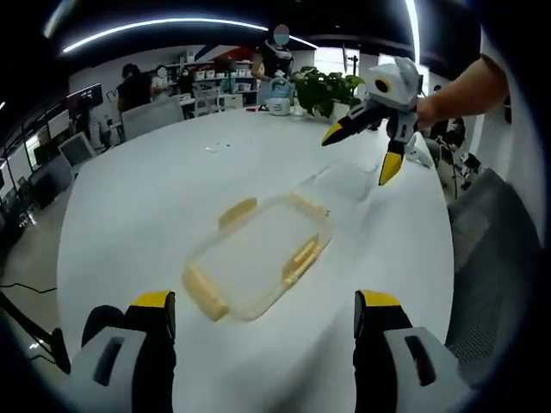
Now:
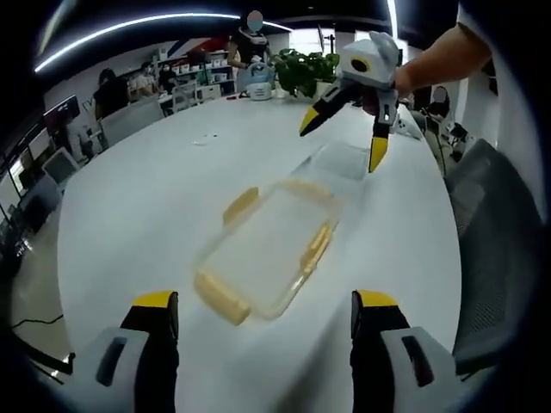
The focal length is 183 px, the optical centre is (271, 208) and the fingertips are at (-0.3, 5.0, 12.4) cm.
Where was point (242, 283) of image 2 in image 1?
[226, 284]
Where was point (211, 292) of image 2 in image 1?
[197, 287]
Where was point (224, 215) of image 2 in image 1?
[220, 220]
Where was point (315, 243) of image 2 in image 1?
[299, 256]
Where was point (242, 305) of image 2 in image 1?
[220, 302]
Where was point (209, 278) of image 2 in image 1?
[197, 274]
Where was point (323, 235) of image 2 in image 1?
[309, 250]
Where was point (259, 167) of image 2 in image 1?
[264, 179]
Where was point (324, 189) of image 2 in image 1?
[322, 207]
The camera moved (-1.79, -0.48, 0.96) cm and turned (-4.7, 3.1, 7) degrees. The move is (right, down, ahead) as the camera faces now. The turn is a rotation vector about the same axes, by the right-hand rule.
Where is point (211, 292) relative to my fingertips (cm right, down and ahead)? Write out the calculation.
Same point in image 1: (197, 287)
Lens distortion: too large to triangulate
Estimated depth ≈ 15.0 cm
Right of the camera ≈ -5.6 cm
Down from the camera ≈ 7.7 cm
Offset = (right, down, depth) - fingertips = (-5.6, 7.7, 15.0) - (-0.3, 5.0, 12.4) = (-5.3, 2.7, 2.6) cm
Between the fingers? no
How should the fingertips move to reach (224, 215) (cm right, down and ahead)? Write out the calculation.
Same point in image 1: (220, 220)
Lens distortion: small
With the camera's turn undone = (220, 220) rotated by (4.7, -3.1, -7) degrees = (210, 212)
Parallax in x = 210 - 224 = -14 px
Pixels from centre = 210 - 271 = -61 px
Depth = (focal length · move right - pixels from centre · move ahead) / parallax = (183 · (-1.79) - (-61) · 0.96) / (-14) = (-327.57 - (-58.56)) / (-14) = -269.01 / (-14) = 19.2 cm
Right of the camera ≈ -5.1 cm
Down from the camera ≈ 0.7 cm
Offset = (right, down, depth) - fingertips = (-5.1, 0.7, 19.2) - (-0.3, 5.0, 12.4) = (-4.8, -4.3, 6.8) cm
Between the fingers? no
